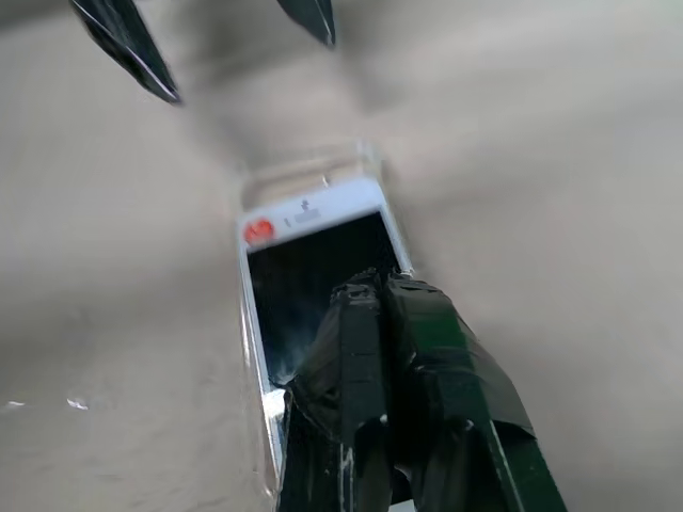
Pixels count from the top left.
- camera range to the spot at (122, 54): 14 cm
- the spot at (349, 82) distance from the spot at (305, 88): 2 cm
- range the spot at (113, 56) to the spot at (90, 301): 9 cm
- real distance the spot at (429, 172) to the spot at (381, 89): 5 cm
- depth at the spot at (113, 56): 14 cm
- the spot at (429, 172) depth (from camera): 17 cm
